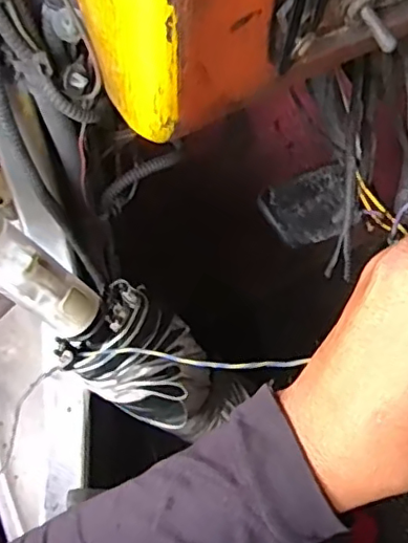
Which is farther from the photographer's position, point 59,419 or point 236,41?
point 59,419

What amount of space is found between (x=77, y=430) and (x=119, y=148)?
0.625 feet

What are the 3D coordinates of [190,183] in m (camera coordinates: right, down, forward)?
(-0.015, -0.100, 0.719)

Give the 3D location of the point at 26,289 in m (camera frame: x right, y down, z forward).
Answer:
(-0.093, 0.010, 0.334)

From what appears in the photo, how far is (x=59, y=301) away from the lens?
0.341 m

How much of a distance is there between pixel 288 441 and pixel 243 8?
15.3 centimetres

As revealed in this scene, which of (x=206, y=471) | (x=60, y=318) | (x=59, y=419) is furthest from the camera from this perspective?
(x=59, y=419)

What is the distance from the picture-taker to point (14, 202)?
38.5 centimetres

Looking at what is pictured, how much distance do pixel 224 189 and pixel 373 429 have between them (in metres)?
0.539

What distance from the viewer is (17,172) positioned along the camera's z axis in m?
0.365

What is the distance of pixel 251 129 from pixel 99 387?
413mm

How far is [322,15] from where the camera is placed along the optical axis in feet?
0.766

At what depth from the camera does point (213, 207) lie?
733mm

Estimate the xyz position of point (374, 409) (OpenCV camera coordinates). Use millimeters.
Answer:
(58, 47, 209)

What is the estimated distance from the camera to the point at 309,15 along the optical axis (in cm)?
22.8

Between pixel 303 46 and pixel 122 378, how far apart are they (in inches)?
8.81

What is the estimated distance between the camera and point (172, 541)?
0.236m

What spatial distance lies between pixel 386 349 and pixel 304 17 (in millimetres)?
122

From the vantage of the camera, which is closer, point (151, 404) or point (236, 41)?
point (236, 41)

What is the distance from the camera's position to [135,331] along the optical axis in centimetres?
37.6

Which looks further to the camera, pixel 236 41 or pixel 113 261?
pixel 113 261

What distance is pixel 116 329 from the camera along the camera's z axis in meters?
0.369

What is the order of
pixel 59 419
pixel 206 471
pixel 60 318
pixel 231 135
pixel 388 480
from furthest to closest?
pixel 231 135
pixel 59 419
pixel 60 318
pixel 206 471
pixel 388 480
